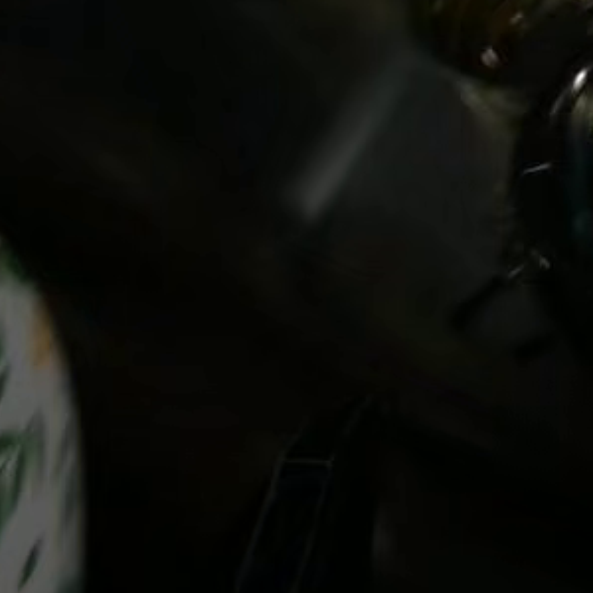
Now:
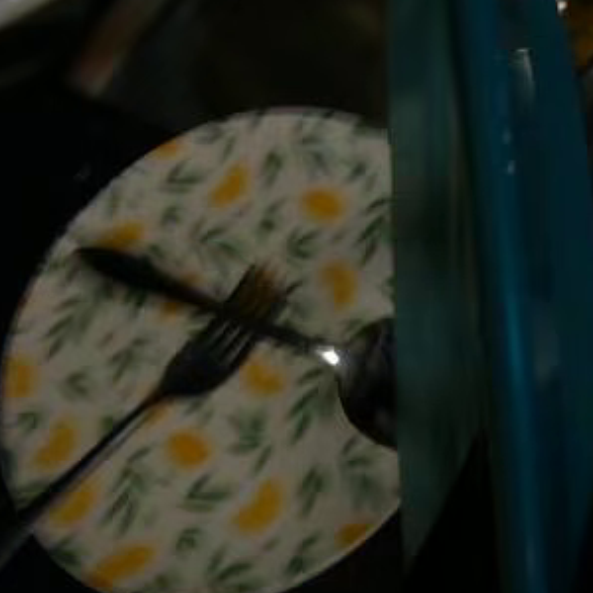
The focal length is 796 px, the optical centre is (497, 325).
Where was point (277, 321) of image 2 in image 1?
out of view
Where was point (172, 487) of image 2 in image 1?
out of view
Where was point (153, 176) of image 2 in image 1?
out of view
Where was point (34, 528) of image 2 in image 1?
out of view
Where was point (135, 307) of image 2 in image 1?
out of view
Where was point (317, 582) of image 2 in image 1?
out of view
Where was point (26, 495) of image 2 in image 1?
out of view
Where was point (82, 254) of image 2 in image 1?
out of view
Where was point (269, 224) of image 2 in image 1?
out of view
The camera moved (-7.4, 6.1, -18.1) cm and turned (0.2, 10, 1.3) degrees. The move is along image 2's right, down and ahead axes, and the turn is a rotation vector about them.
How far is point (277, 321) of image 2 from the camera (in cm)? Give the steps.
In image 1: out of view, so can't triangulate
Depth ≈ 30.2 cm
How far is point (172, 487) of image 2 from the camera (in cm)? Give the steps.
In image 1: out of view, so can't triangulate
Depth ≈ 28.7 cm
